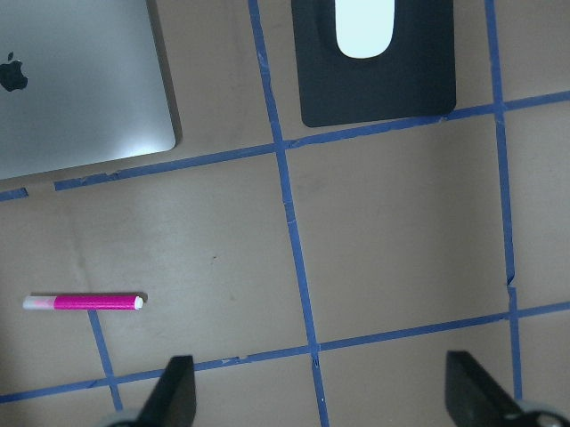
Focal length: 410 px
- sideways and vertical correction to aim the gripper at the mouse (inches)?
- 2.5 in to the right, 8.5 in up
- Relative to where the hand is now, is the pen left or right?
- left
